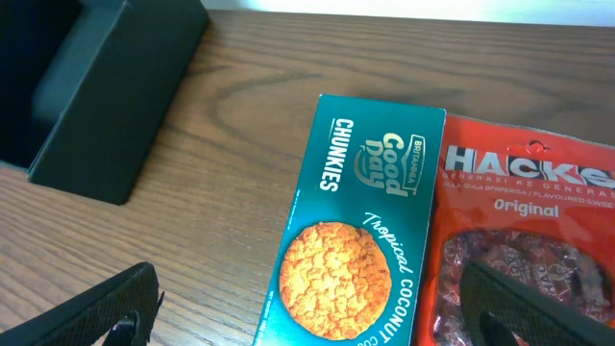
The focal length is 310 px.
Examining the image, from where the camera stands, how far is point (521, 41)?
0.230 meters

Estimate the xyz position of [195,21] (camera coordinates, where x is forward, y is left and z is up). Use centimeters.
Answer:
(29.2, 10.3, 14.1)

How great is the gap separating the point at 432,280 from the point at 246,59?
234mm

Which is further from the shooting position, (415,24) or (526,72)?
(415,24)

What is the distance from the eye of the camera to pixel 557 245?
0.534 ft

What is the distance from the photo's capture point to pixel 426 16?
0.255 m

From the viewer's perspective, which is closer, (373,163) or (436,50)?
(373,163)

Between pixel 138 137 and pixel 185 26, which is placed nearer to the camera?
pixel 138 137

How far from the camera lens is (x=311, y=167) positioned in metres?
0.192

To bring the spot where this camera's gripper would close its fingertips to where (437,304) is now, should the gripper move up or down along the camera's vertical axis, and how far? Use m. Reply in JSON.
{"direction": "down", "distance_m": 0.039}

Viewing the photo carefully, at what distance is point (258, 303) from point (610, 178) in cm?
22.8

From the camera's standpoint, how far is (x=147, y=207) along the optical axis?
26.0cm

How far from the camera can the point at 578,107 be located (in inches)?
8.16

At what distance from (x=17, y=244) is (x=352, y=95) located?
12.75 inches

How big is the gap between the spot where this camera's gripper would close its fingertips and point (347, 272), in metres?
0.079

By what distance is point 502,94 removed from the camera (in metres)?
0.221

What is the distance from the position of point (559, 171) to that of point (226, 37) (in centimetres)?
28.5

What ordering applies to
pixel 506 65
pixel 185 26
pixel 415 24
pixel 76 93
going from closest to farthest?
pixel 76 93, pixel 506 65, pixel 415 24, pixel 185 26

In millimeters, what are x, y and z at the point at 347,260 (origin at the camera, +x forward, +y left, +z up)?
(170, -23, -49)

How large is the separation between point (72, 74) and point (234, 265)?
0.282 m

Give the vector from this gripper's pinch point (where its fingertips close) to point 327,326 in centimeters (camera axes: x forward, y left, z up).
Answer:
(6.8, -1.2, -4.6)

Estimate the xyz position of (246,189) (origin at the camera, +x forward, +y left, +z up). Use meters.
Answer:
(0.244, 0.045, -0.014)

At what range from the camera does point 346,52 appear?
0.859 feet

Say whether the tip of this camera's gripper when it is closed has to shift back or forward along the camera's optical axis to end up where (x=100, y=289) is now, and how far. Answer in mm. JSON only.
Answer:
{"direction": "back", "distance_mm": 21}

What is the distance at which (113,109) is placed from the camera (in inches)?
9.08

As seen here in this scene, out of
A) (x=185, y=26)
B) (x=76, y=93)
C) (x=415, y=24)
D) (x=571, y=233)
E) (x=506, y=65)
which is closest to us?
(x=571, y=233)

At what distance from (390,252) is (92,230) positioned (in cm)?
24.8
